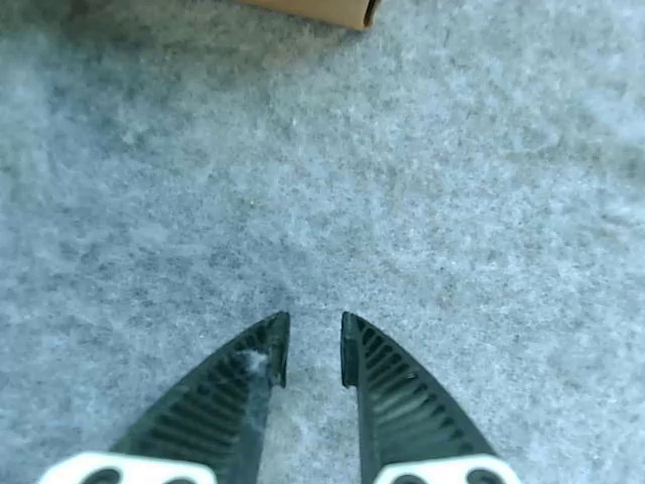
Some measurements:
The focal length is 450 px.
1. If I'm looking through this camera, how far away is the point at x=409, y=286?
13.4cm
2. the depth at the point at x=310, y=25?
14.0cm
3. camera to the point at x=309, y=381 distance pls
12.9cm
